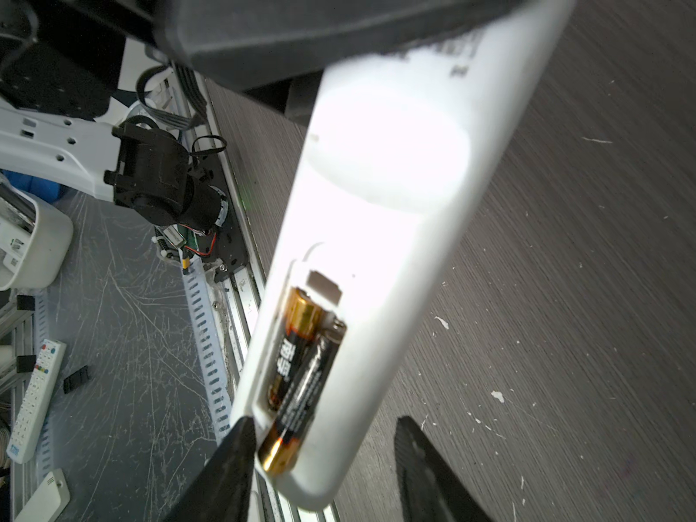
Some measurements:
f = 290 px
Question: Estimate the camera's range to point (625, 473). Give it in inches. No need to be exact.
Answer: Looks like 10in.

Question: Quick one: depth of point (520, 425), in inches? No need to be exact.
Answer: 11in from the camera.

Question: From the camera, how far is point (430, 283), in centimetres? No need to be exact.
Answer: 7cm.

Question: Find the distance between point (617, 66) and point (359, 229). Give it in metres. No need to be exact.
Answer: Best guess: 0.38m.

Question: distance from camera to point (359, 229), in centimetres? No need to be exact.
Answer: The depth is 7cm.

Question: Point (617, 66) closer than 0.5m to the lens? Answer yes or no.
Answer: Yes.

